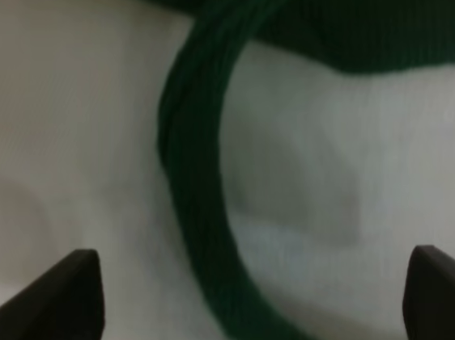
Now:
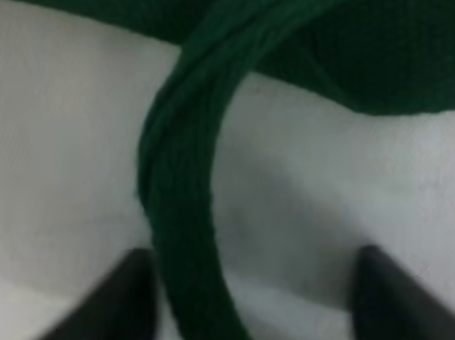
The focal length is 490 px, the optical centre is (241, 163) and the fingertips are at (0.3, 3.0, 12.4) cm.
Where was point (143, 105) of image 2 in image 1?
[167, 67]
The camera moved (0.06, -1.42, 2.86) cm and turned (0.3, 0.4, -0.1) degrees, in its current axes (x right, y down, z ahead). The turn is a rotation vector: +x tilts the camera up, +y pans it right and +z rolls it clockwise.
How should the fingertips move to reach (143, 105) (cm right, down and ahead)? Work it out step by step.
Same point in image 1: (167, 67)
Lens distortion: small
Corrected for the turn = (167, 67) rotated by (-0.3, -0.4, 0.1) degrees = (164, 69)
Parallax in y = 69 − 105 = -36 px
Pixels from centre = 69 − 163 = -94 px
Depth = (focal length × move down − pixels from centre × move ahead) / parallax = (490 × (-1.42) − (-94) × 2.86) / (-36) = (-695.8 − (-268.84)) / (-36) = -426.96 / (-36) = 11.9 cm
Right of the camera = (x − centre x) × depth / focal length = (143 − 241) × 11.9 / 490 = -2.4 cm
Down from the camera = (y − centre y) × depth / focal length = (105 − 163) × 11.9 / 490 = -1.4 cm
Offset = (right, down, depth) − fingertips = (-2.4, -1.4, 11.9) − (0.3, 3.0, 12.4) = (-2.7, -4.4, -0.5) cm
If I closed now, would that point be between the fingertips? no
